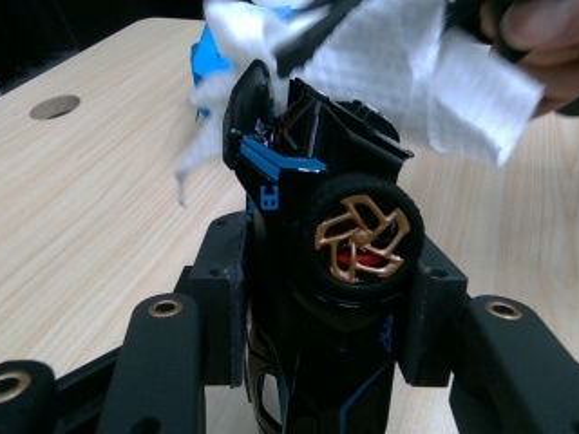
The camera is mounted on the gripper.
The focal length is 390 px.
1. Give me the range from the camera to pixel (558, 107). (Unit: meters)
0.173 m
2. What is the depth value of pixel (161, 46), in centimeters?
47.6 cm
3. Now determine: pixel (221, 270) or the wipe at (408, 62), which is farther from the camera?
The wipe at (408, 62)
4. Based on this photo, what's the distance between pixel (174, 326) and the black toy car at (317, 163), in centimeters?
4.0 cm
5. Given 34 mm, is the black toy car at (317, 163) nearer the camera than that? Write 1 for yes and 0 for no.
0
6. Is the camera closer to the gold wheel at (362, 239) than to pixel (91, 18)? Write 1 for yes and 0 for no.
1
